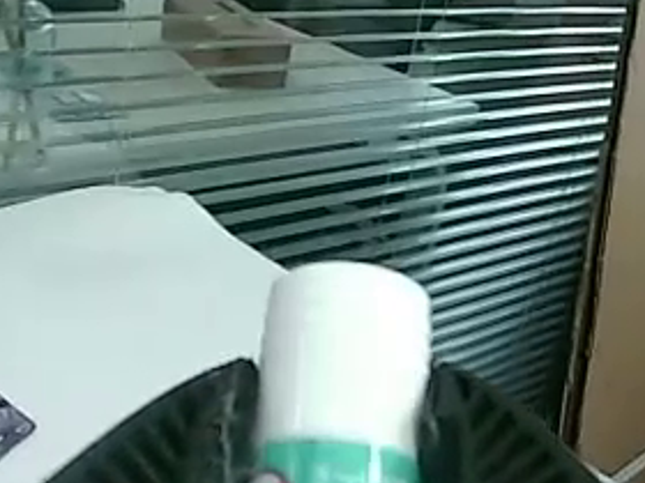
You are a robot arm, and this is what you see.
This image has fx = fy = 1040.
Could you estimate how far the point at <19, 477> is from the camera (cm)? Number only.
46.5
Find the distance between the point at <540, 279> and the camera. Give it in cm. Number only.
116.4
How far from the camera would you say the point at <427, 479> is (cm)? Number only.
12.6
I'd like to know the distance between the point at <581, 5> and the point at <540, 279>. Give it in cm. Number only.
31.0
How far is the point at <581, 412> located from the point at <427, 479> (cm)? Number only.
101.9
